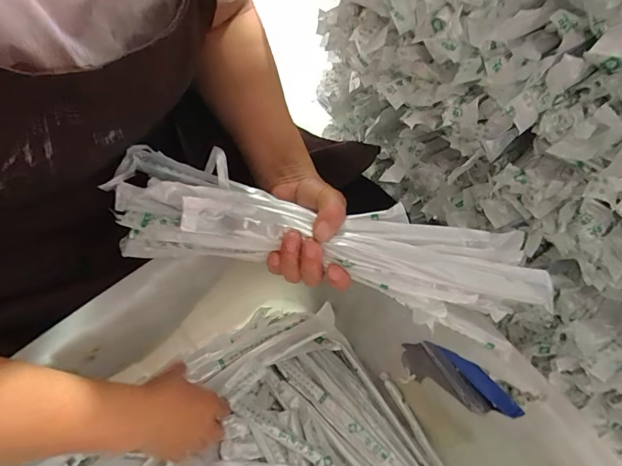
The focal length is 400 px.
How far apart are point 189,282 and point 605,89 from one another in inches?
14.28

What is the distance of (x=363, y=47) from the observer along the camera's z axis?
0.399m

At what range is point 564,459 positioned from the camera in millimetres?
317

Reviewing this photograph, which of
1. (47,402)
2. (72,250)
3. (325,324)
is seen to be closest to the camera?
(47,402)

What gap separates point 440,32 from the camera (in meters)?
0.326

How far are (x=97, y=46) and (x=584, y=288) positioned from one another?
1.364 feet

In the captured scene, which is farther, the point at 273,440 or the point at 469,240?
the point at 273,440

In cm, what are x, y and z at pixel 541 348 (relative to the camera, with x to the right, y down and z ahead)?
(22.8, 11.5, 39.3)

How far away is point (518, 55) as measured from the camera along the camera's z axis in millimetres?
281

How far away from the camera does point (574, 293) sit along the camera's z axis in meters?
0.364

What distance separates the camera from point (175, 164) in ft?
1.114

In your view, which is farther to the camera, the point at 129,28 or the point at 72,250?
the point at 72,250

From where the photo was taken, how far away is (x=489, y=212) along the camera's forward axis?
14.57 inches

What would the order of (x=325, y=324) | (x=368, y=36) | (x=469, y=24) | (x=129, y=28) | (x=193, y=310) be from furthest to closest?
1. (x=325, y=324)
2. (x=193, y=310)
3. (x=368, y=36)
4. (x=469, y=24)
5. (x=129, y=28)

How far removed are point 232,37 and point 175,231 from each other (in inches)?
7.34

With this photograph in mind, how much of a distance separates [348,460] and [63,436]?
1.152 feet

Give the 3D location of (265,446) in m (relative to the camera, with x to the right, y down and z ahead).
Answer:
(-0.053, 0.252, 0.467)

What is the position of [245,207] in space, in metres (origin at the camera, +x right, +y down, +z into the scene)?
(-0.053, -0.021, 0.320)

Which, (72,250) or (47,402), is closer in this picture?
(47,402)

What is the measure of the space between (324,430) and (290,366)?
9.0 centimetres

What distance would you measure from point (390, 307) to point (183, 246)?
0.736 feet

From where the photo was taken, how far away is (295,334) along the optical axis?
0.509 meters

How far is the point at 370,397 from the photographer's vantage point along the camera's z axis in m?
0.530
